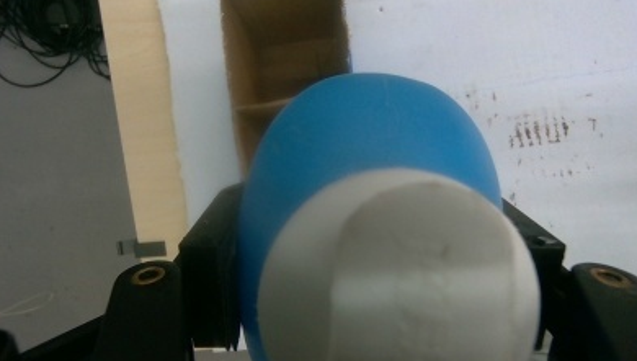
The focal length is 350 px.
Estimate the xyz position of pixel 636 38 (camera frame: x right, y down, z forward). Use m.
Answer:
(0.377, -0.169, 0.418)

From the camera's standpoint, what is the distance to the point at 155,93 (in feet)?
1.497

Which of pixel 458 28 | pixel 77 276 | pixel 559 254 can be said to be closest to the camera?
pixel 559 254

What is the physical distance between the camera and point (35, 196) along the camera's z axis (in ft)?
3.556

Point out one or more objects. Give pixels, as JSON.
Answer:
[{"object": "bottle", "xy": [373, 173]}]

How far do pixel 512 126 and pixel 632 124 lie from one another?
14.3cm

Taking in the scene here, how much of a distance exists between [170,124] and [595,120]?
20.81 inches

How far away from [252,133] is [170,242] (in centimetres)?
26.1

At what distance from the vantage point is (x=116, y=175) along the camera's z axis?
106.2 cm

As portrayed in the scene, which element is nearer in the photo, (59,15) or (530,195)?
(530,195)

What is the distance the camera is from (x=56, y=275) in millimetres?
1096

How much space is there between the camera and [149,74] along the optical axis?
1.494 feet

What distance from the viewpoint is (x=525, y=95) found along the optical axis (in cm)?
42.8

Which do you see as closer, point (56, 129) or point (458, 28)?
point (458, 28)

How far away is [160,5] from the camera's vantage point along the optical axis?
44.4cm

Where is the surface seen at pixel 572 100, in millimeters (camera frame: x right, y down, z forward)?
(308, -97, 426)

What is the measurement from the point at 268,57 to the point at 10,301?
49.44 inches

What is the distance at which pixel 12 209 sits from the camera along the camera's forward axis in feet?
3.571
